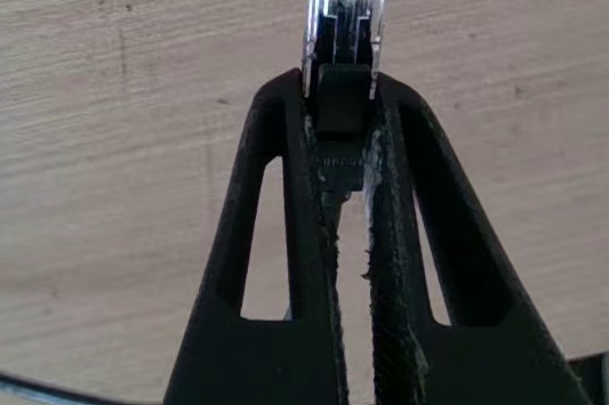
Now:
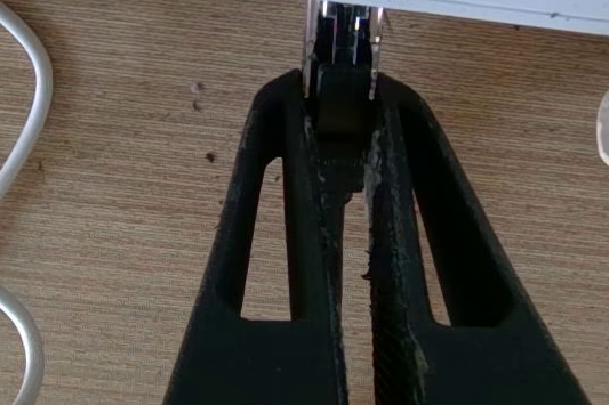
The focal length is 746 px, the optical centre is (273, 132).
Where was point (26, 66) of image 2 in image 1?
out of view
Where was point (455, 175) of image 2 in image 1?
on the gripper
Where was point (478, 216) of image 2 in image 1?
on the gripper
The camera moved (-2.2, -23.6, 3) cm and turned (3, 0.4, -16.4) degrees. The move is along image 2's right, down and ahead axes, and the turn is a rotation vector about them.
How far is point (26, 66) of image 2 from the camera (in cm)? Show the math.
Match in image 1: out of view, so can't triangulate
Depth by eye ~ 15.3 cm
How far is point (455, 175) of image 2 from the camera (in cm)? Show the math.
Match in image 1: it moves with the camera, so can't triangulate
Depth by eye ~ 10.5 cm
